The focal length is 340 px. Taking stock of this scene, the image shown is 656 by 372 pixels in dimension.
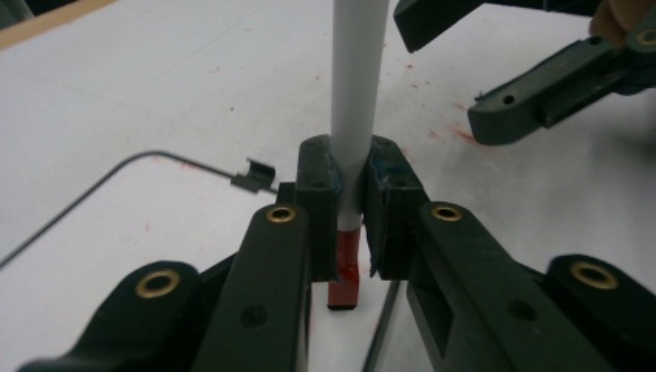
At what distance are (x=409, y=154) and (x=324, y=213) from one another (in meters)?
0.13

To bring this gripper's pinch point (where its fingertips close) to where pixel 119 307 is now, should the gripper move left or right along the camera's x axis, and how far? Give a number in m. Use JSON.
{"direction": "left", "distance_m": 0.037}

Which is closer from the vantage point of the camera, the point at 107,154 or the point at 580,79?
the point at 580,79

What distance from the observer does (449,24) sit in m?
0.15

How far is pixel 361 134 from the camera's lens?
0.09 m

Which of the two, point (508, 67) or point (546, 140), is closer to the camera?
point (546, 140)

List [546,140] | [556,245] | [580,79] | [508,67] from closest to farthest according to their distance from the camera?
[580,79]
[556,245]
[546,140]
[508,67]

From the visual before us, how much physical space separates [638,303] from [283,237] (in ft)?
0.19

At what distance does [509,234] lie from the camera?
0.16m

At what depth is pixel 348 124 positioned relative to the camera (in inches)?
3.38

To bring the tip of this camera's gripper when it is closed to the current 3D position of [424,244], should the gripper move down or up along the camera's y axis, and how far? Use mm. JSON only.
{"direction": "down", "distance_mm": 17}

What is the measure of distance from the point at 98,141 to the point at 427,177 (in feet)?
0.65

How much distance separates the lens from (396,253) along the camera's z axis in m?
0.08

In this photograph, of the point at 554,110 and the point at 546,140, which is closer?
the point at 554,110

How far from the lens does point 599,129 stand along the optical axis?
21.4cm

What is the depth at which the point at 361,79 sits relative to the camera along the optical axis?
0.08m

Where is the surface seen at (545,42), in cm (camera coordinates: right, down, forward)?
(19.3, -12.8, 29.6)

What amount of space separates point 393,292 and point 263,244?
9.0 cm

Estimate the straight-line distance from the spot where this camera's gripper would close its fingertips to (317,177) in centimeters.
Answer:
2.6

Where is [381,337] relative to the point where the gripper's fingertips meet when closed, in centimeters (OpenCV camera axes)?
(1.5, 6.2, 1.9)

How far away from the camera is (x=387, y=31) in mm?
308

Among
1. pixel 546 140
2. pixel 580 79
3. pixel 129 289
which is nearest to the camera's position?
pixel 129 289

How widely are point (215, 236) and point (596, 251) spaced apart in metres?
0.18

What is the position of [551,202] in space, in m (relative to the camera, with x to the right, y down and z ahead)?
(0.116, 0.008, 0.173)

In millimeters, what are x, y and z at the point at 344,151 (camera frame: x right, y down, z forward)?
(4, -10, 91)

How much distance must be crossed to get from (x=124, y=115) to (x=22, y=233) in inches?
3.75

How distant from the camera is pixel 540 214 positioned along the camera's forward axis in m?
0.17
